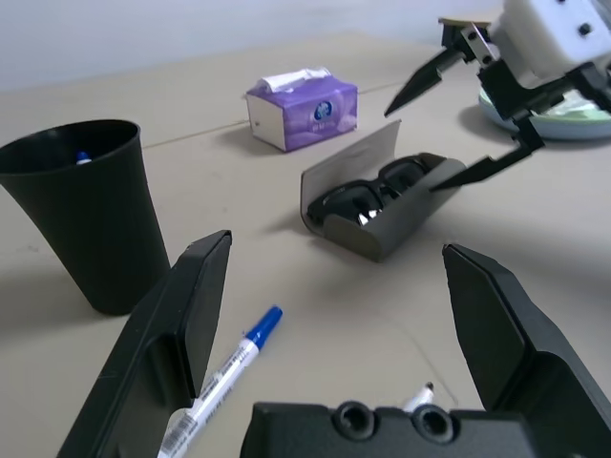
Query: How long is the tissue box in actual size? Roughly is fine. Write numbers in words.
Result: fifteen centimetres
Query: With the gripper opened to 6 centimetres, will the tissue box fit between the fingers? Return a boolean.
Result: false
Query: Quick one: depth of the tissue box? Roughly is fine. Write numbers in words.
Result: forty-six centimetres
